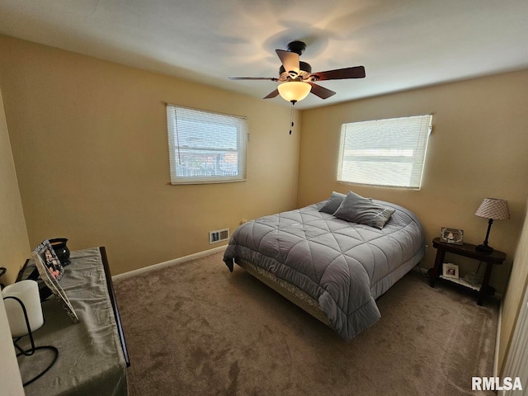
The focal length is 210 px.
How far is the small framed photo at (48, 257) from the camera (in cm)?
137.0
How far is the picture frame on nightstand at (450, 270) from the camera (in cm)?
253.7
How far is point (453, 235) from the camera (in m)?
2.545
